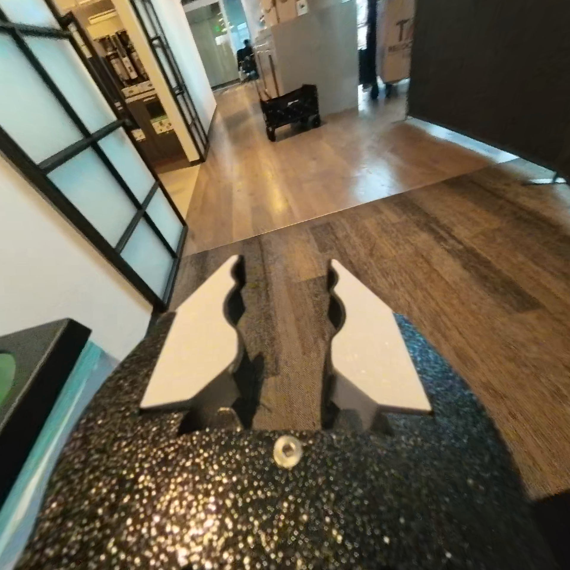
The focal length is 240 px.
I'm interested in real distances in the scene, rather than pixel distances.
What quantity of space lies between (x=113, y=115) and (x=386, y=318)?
210.7 cm

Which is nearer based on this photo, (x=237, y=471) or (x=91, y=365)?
(x=237, y=471)

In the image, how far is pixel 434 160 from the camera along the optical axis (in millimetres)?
1987

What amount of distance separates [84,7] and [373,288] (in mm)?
4607

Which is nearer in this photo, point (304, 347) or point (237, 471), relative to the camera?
point (237, 471)

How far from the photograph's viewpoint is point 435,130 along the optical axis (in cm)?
238.5

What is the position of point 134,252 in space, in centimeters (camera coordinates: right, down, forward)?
(-84.8, -18.5, 134.5)

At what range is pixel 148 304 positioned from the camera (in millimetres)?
1382

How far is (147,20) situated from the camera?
2.747 m

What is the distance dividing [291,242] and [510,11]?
6.196 feet

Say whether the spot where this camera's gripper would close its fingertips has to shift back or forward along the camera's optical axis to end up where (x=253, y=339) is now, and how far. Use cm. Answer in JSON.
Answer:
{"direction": "forward", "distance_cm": 102.5}

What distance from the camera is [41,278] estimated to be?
2.757 ft

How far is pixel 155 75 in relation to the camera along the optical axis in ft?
9.072

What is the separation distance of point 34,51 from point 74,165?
49.1cm

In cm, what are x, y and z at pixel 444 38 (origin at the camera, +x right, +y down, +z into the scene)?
(129.0, -199.2, 192.9)

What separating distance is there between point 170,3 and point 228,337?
7196 millimetres

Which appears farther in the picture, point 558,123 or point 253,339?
point 558,123

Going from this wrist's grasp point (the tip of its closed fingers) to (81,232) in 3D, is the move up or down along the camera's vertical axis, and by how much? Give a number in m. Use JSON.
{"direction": "up", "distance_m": 0.214}

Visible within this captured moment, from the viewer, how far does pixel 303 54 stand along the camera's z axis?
317.7 centimetres

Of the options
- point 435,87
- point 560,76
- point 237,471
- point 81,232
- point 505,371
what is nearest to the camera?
point 237,471

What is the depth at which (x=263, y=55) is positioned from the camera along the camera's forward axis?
4714 millimetres

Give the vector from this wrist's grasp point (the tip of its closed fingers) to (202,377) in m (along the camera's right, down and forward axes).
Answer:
(-0.024, 0.042, -0.084)

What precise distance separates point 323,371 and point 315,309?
0.329 metres

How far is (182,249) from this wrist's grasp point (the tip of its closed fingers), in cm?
194.4

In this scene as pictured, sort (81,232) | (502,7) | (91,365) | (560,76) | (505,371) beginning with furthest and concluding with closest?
(502,7) > (560,76) > (81,232) > (505,371) > (91,365)

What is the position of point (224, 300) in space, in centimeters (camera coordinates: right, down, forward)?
(-2.5, 0.7, 9.8)

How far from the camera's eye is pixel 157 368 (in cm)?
7.1
